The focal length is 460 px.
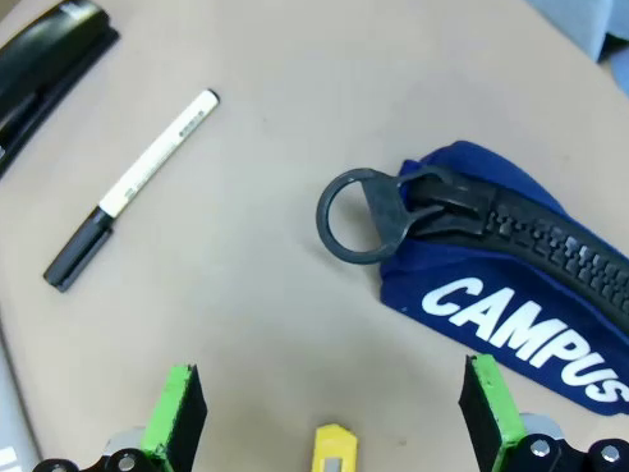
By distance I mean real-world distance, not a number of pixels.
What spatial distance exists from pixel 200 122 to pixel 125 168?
49 millimetres

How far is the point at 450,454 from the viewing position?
0.25 m

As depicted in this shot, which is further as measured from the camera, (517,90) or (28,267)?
(517,90)

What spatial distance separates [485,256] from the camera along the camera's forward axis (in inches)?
7.21

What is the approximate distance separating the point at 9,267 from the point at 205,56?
0.552 ft

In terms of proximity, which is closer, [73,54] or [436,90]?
[73,54]

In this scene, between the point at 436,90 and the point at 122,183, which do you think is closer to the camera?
the point at 122,183

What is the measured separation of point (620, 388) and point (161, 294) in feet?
0.89

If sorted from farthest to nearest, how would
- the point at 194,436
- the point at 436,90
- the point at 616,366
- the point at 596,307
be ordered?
the point at 436,90, the point at 616,366, the point at 596,307, the point at 194,436

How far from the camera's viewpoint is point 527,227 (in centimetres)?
17.7

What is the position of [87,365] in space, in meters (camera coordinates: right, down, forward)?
(-0.124, 0.070, 0.227)

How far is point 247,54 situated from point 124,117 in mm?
81

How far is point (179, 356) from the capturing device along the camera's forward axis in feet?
0.77

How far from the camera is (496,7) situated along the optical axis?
294 mm

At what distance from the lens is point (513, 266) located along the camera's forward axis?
19.5cm

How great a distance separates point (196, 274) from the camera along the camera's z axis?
0.795 feet

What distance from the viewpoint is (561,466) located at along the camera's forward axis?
0.276ft

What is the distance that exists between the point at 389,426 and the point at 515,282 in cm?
10.9

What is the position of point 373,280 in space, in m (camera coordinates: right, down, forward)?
(0.033, 0.025, 0.256)

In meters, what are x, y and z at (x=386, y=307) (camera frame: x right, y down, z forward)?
(0.040, 0.039, 0.255)

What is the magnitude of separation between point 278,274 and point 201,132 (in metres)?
0.09

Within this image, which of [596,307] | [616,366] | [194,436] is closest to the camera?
[194,436]

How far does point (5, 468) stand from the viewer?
187 mm
